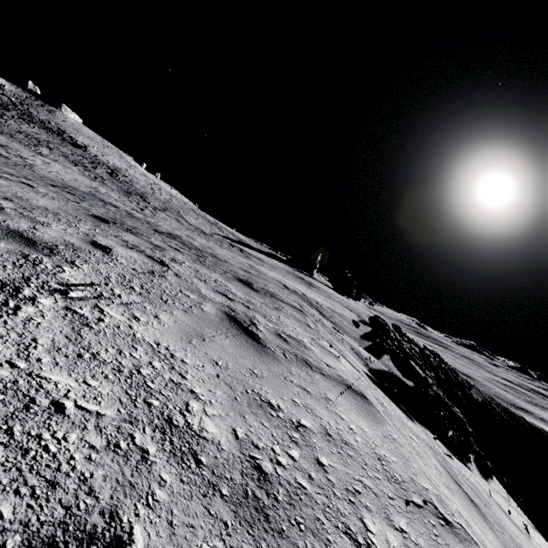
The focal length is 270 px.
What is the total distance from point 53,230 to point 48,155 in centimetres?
3322

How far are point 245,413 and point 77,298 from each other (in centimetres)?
157

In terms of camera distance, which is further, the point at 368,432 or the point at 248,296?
the point at 248,296

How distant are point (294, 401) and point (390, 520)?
39.0 inches

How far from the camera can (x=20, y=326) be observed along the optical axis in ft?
4.96

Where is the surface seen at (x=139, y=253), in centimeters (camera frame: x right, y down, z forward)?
(-235, -37, 478)

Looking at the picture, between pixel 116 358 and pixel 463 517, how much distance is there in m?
3.37

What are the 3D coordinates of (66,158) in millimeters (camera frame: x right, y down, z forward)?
(-23469, -13017, 30969)

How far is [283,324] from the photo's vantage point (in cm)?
495

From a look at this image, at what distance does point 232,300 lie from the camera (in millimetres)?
4711

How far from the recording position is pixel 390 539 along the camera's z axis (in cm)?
145

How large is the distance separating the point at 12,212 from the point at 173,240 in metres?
7.10

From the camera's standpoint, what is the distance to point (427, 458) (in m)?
4.09

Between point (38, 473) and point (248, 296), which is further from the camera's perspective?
point (248, 296)

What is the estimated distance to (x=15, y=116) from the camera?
3762cm

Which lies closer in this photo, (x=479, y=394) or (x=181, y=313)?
(x=181, y=313)

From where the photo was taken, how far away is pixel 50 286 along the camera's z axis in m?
2.09

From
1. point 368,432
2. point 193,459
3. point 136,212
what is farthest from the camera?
point 136,212

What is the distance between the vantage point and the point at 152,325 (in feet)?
7.91

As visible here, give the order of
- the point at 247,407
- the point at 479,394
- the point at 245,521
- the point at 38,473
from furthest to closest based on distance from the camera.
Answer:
the point at 479,394
the point at 247,407
the point at 245,521
the point at 38,473

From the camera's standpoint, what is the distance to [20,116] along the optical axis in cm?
3922

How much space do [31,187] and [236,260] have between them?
1026 centimetres

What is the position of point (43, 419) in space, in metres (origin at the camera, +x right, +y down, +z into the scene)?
(-0.92, 0.58, 1.09)
